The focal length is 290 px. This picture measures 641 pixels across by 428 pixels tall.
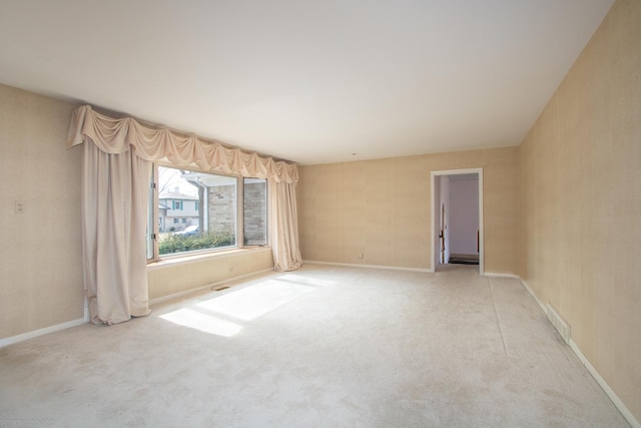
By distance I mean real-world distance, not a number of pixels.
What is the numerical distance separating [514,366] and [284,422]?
1911mm

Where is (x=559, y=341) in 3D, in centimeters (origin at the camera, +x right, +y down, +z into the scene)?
(232, 123, 284)

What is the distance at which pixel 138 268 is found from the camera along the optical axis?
149 inches

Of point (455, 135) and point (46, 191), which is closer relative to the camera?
point (46, 191)

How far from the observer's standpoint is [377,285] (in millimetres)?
5164

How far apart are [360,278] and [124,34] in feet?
16.2

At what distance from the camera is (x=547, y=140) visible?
355 centimetres

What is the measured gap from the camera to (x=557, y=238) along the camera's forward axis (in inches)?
124

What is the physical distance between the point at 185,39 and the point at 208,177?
3.60m

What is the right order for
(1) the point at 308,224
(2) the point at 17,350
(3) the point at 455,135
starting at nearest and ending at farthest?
(2) the point at 17,350 < (3) the point at 455,135 < (1) the point at 308,224

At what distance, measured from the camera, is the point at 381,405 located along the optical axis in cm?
193

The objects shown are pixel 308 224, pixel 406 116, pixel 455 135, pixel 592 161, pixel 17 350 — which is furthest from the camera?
pixel 308 224

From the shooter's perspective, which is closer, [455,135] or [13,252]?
[13,252]

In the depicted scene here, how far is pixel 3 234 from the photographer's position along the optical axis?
2857mm

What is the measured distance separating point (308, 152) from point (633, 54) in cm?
487

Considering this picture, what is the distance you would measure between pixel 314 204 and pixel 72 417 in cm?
600

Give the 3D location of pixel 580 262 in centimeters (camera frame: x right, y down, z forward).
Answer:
(222, 41, 250)

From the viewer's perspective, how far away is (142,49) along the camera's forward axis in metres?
2.27

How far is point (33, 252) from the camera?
3.04 m

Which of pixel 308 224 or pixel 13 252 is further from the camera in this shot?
pixel 308 224

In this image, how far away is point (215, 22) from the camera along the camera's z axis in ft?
6.44

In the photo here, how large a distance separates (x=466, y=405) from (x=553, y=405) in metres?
0.57

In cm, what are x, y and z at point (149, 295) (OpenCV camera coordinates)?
(-239, 114, 411)
